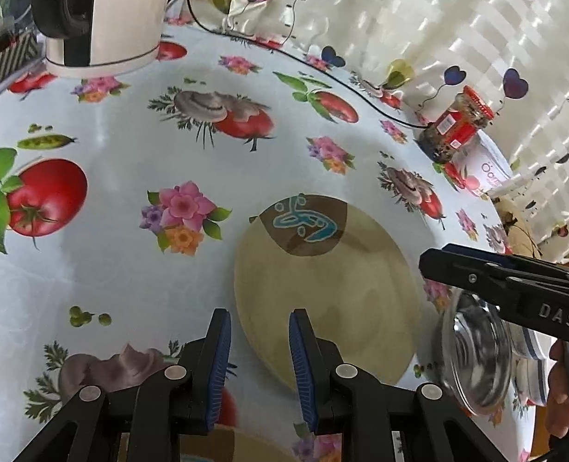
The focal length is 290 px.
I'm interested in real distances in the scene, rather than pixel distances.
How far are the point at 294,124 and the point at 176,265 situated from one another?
0.198m

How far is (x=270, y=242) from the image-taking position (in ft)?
0.586

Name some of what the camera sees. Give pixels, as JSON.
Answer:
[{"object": "white kettle", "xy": [107, 5]}]

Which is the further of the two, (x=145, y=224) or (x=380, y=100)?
(x=380, y=100)

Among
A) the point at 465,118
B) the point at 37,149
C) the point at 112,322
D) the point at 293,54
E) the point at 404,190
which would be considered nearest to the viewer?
the point at 112,322

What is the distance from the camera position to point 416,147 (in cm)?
40.7

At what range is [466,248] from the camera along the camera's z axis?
183mm

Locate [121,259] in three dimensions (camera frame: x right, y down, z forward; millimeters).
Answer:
(-96, 16, 148)

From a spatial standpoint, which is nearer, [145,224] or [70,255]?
[70,255]

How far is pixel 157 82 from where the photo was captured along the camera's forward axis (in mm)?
242

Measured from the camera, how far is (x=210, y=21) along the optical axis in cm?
35.3

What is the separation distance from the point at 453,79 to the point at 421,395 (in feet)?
1.684

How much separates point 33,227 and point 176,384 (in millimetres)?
151

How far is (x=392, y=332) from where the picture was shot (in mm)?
187

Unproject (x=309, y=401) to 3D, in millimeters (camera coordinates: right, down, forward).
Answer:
(8, 48, 70)

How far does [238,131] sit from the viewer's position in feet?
0.806

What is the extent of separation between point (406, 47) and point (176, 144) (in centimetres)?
42.8

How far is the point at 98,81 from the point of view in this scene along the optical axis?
21.3 cm
